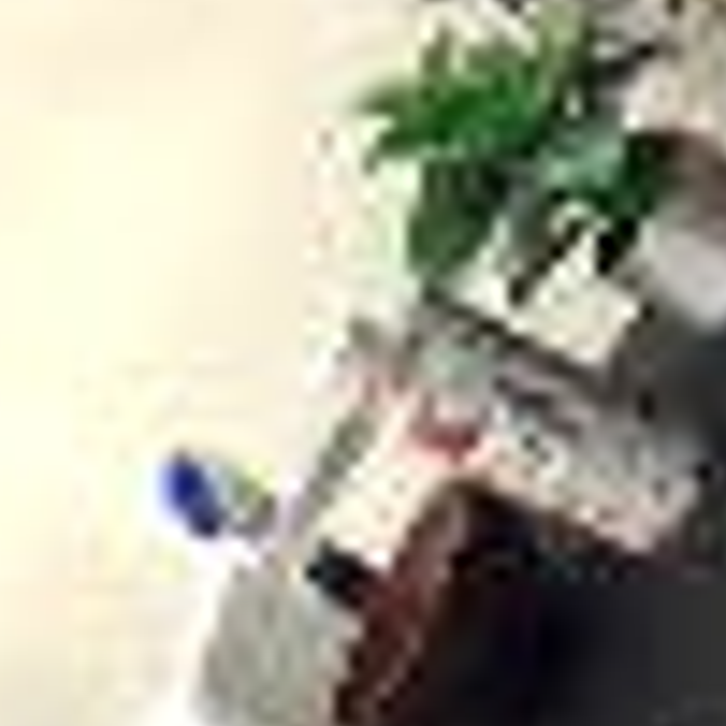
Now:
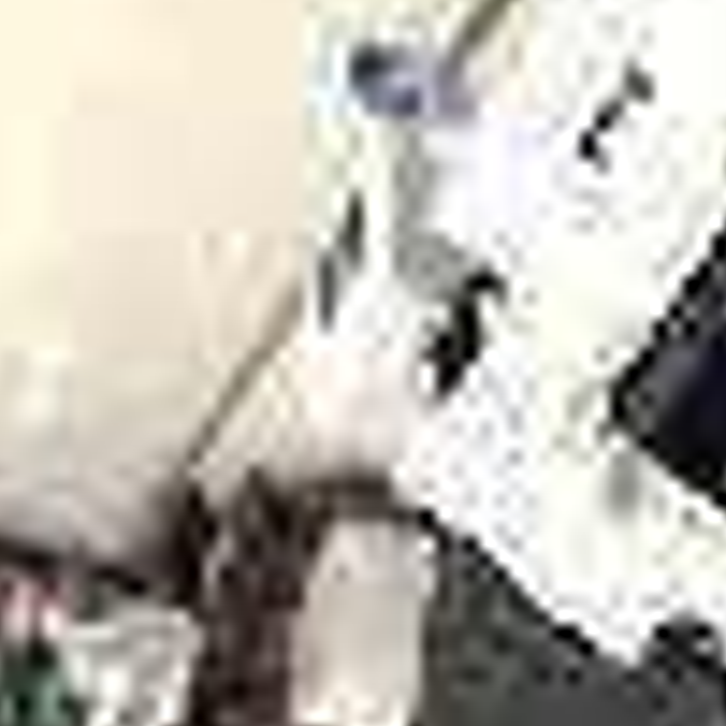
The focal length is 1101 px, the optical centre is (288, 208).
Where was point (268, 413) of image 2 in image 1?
out of view
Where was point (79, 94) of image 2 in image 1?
out of view
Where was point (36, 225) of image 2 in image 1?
out of view
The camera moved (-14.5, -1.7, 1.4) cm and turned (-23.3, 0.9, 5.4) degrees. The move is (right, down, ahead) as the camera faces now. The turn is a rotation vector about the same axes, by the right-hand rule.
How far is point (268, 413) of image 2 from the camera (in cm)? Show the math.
Same point in image 1: out of view, so can't triangulate
Depth by eye ≈ 171.9 cm
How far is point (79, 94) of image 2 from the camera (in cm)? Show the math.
Same point in image 1: out of view, so can't triangulate
Depth by eye ≈ 122.1 cm
